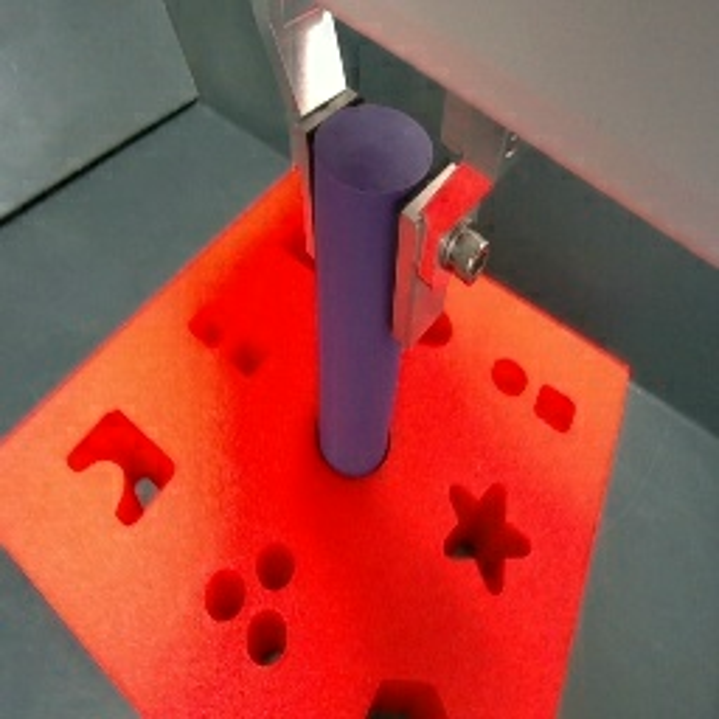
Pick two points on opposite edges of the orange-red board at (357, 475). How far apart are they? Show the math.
Real span ≈ 25.0 cm
Edge pixels: (44, 407), (593, 527)
Apparent span = sqrt((593 - 44)^2 + (527 - 407)^2) = 562 px
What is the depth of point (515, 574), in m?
0.179
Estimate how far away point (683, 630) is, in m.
0.223
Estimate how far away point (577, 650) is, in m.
0.214
